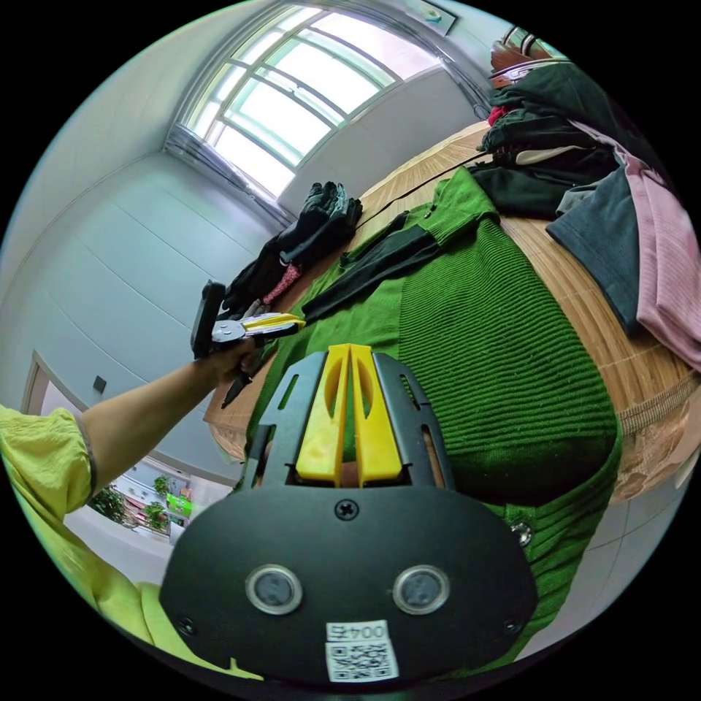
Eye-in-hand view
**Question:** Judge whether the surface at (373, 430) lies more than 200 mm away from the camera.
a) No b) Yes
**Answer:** a

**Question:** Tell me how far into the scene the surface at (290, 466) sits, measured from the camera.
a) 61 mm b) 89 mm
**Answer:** a

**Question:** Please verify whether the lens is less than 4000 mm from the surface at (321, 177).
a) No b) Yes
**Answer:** b

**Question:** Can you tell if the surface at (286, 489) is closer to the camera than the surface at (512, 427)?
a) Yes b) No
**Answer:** a

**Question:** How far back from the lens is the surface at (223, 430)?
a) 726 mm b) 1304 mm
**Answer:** a

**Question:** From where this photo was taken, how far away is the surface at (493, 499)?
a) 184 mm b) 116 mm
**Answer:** b

